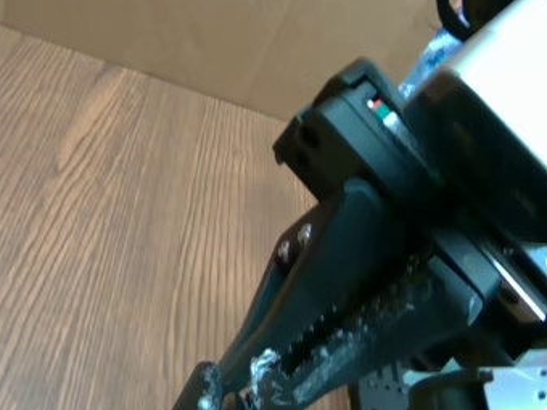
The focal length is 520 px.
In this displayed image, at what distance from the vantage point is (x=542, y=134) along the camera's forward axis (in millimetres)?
94

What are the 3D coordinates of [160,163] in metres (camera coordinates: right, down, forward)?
(-0.151, -0.055, 0.687)

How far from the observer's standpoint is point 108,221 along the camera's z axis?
1.929 feet

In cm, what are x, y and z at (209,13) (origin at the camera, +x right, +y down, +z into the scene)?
(-9.2, -27.4, 74.4)

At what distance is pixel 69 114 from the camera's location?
68.0cm

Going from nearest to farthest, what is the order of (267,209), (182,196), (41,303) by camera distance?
1. (41,303)
2. (182,196)
3. (267,209)

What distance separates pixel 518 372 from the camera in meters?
0.394

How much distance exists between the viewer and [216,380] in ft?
0.273

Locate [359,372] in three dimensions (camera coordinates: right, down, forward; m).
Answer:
(0.023, 0.045, 0.140)

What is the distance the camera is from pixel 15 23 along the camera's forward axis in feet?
2.454

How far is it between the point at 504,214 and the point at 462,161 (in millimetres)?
16

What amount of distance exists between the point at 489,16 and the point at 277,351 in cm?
12.7

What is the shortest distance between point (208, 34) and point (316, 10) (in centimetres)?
15.9

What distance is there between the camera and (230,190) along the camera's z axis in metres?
0.706

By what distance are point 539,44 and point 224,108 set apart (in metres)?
0.756

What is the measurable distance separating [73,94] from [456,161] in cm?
68.0

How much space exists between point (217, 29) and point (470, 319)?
0.694 metres

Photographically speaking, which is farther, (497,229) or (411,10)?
(411,10)

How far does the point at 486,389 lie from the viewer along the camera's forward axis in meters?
0.400

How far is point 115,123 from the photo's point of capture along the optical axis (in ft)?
2.306

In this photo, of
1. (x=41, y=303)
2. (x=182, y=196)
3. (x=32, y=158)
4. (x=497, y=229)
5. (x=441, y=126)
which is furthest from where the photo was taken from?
(x=182, y=196)

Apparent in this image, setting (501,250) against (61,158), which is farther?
(61,158)

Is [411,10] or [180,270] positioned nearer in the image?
[180,270]
